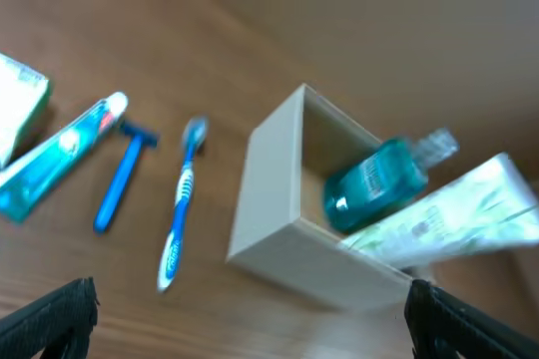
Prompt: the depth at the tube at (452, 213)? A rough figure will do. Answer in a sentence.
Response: The z-distance from the camera to the tube at (452, 213) is 29 cm.

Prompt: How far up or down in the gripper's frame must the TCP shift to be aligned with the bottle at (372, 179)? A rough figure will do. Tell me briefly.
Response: Move 10 cm down.

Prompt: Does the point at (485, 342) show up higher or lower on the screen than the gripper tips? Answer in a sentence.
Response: The point at (485, 342) is lower in the camera image.

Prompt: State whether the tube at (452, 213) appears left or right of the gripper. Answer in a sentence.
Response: From the hand's current position, the tube at (452, 213) is to the right.

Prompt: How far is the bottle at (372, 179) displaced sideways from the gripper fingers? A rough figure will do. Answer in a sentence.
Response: Compared with the fingertips, the bottle at (372, 179) sits off to the side by 14 cm right.

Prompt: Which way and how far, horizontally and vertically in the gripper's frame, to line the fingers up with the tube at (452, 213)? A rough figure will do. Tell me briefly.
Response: The gripper should go 18 cm right and 8 cm down.

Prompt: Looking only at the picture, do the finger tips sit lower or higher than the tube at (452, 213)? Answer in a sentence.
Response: The finger tips are lower in the picture.

